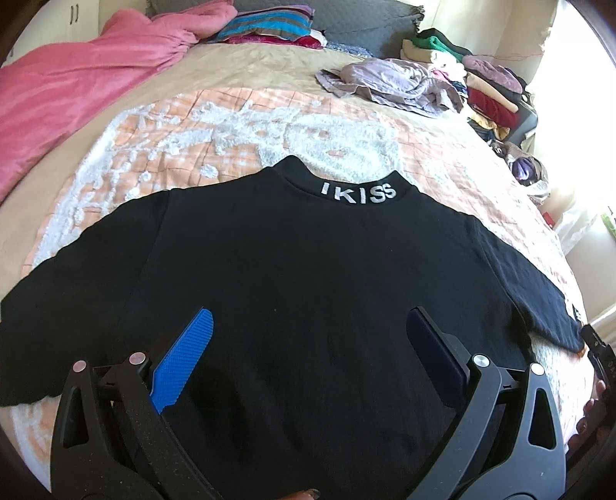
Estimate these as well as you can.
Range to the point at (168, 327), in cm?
13
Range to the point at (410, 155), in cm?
35
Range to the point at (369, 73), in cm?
52
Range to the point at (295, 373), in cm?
14
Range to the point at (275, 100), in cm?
38
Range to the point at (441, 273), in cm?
20
